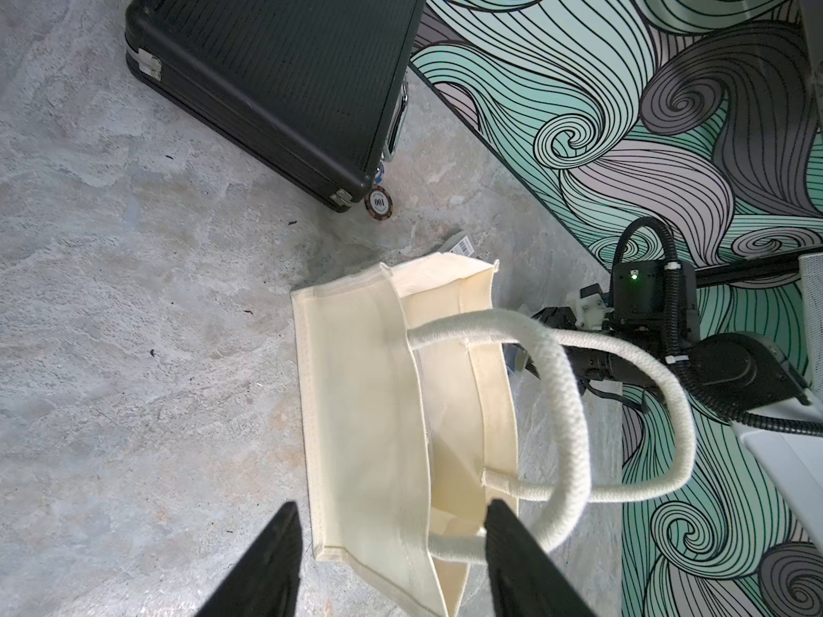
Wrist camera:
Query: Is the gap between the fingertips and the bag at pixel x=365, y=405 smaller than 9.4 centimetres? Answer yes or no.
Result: no
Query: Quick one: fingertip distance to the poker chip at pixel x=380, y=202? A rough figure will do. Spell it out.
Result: thirty-eight centimetres
